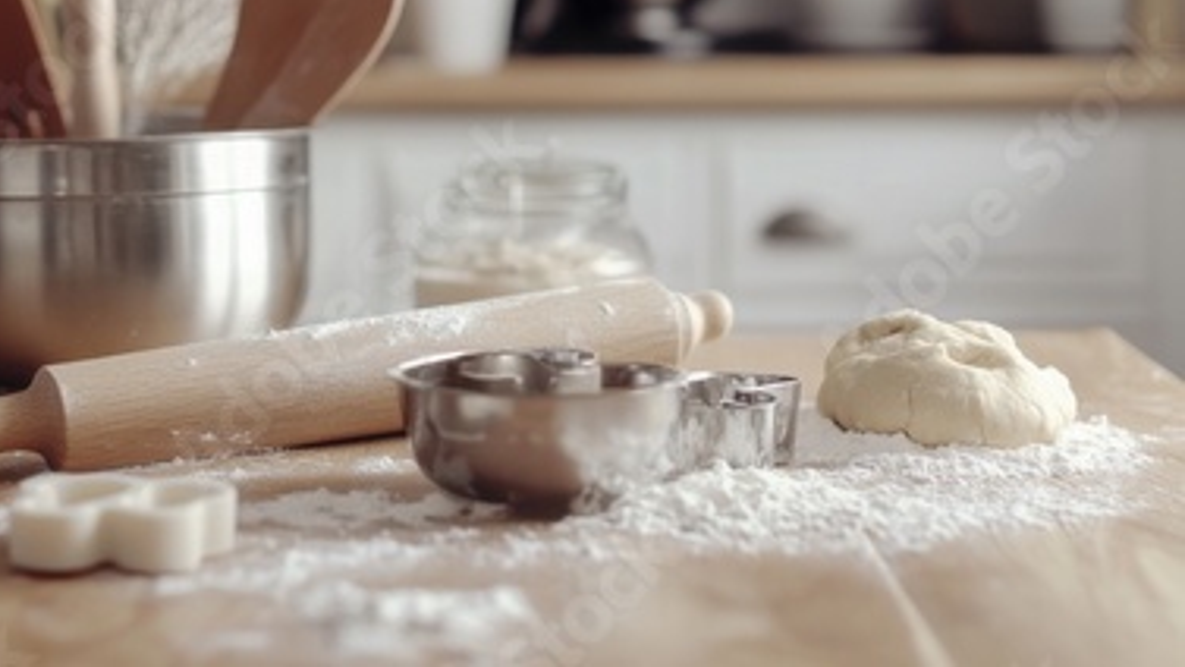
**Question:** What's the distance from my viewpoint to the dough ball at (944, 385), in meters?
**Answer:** Around 1.38 meters.

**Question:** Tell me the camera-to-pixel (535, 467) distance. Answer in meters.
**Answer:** Around 1.25 meters.

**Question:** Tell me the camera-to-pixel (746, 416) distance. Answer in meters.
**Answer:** Around 1.34 meters.

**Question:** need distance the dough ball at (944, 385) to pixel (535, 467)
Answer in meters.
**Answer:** Around 0.22 meters.

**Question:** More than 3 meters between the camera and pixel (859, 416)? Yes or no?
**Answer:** No.

